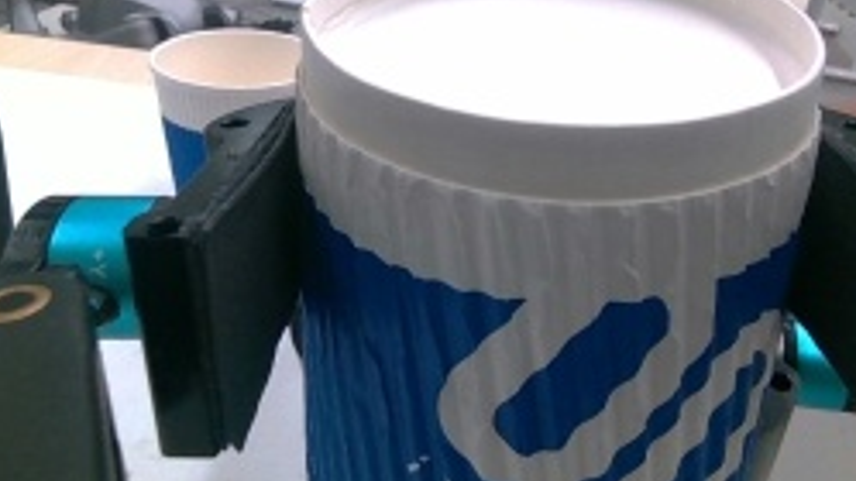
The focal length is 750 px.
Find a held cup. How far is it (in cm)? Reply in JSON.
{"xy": [548, 249], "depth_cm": 7.0}
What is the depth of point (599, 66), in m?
0.084
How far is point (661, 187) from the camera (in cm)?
6.9
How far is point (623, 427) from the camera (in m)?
0.077
